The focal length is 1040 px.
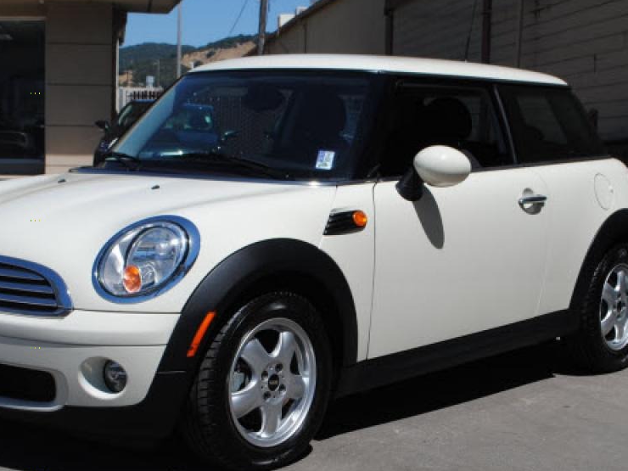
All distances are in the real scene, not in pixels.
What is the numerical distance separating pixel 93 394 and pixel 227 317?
0.54 m

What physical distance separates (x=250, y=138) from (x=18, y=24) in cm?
1493

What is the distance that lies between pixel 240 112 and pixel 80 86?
13605 mm

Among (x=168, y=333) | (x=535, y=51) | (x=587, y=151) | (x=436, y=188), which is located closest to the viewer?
(x=168, y=333)

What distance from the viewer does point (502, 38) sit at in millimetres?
15552

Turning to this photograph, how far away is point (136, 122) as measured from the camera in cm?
528

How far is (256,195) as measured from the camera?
13.1 feet

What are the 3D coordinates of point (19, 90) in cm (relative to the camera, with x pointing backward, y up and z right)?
(-1846, 259, -524)

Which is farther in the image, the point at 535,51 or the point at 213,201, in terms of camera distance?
the point at 535,51

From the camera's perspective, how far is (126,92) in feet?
134

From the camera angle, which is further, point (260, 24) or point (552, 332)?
point (260, 24)

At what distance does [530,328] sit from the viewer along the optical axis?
5120mm

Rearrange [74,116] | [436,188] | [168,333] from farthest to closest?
[74,116]
[436,188]
[168,333]

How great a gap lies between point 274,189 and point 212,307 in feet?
2.23

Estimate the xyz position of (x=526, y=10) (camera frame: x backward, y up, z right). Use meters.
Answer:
(-14.65, 3.15, 2.98)

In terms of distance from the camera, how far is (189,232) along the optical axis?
12.1ft

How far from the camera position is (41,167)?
61.1ft

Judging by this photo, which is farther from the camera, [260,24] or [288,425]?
[260,24]

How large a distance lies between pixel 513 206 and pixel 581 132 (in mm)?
1079

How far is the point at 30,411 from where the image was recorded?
367 cm

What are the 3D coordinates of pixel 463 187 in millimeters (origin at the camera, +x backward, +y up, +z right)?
(-4688, 217, 673)

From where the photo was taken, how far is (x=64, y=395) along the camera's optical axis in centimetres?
362

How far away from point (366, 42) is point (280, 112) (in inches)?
786
